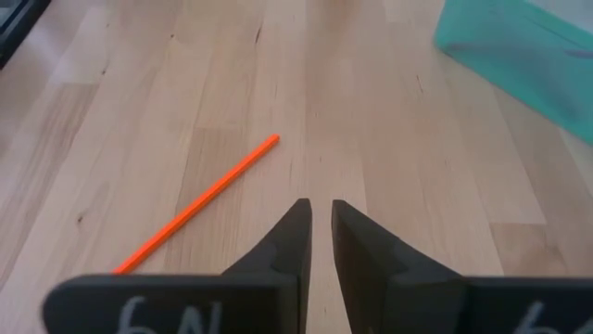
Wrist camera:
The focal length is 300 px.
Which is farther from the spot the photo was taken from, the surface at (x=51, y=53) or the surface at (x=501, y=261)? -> surface at (x=51, y=53)
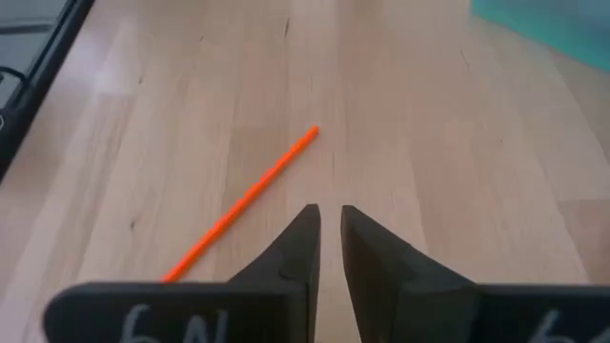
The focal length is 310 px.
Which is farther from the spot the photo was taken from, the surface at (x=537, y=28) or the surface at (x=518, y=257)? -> surface at (x=537, y=28)
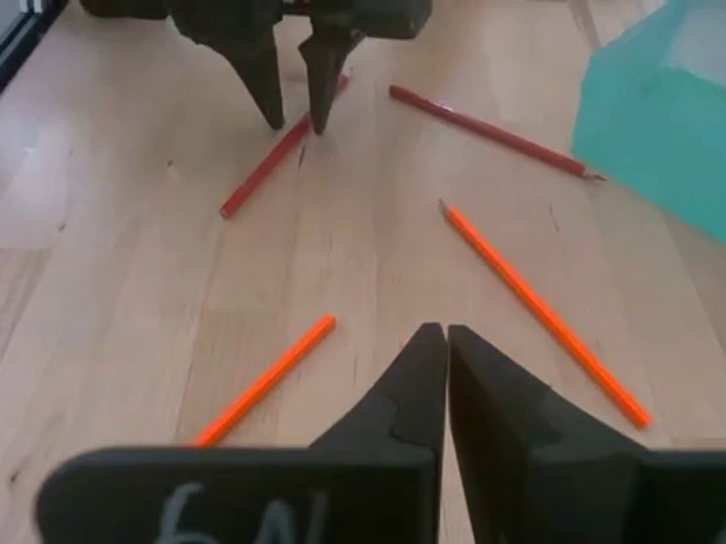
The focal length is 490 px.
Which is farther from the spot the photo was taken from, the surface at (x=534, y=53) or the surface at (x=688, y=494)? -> surface at (x=534, y=53)
